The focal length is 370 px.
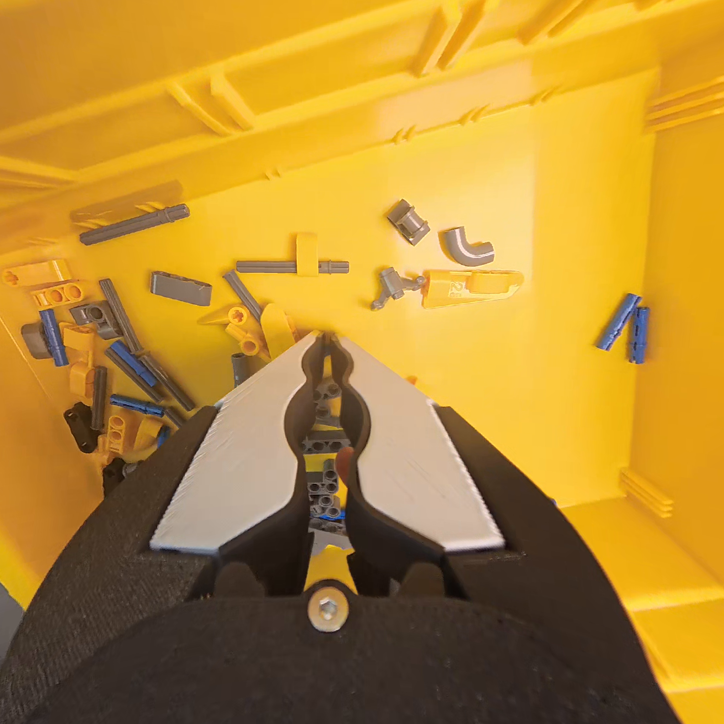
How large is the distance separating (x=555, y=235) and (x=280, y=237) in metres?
0.10

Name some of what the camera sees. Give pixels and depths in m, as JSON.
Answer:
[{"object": "yellow bin", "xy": [511, 171], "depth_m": 0.138}]

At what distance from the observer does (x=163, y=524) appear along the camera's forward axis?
63 millimetres

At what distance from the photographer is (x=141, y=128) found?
0.242 ft

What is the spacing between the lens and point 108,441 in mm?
159

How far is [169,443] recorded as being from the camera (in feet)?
0.26

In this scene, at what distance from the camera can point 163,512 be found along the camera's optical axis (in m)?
0.07

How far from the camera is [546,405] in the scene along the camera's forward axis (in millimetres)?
176

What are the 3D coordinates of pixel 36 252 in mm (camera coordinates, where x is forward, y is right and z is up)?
(134, -128, 42)

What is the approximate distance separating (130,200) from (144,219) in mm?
17

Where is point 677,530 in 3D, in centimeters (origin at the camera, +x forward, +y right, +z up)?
(16.8, 13.4, -7.3)

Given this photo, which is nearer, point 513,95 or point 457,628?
point 457,628

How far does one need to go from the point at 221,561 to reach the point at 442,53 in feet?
0.35

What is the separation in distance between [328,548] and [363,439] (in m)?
0.14

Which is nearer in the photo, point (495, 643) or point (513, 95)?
point (495, 643)

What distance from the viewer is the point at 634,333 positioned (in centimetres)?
16.2

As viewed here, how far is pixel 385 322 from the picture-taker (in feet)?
0.51

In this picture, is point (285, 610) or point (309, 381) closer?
point (285, 610)
